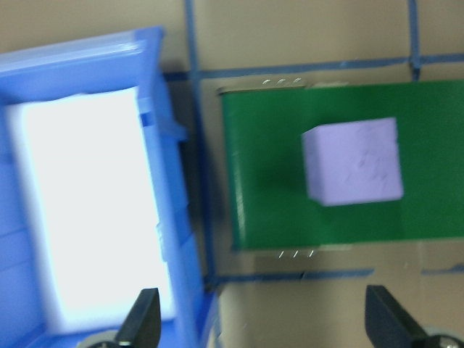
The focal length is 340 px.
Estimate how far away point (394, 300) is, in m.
0.125
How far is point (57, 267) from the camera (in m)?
0.352
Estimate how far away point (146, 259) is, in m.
0.350
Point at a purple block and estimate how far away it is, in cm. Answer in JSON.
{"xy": [351, 159], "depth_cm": 26.4}
